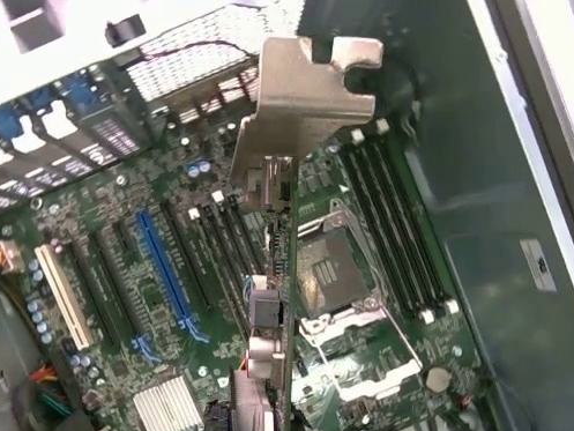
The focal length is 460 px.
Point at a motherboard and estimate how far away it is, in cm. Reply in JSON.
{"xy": [143, 253], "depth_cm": 36.2}
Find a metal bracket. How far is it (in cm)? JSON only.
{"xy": [305, 102], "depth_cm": 9.2}
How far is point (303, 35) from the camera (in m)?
0.305
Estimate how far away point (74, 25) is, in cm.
36.4
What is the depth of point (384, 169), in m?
0.354
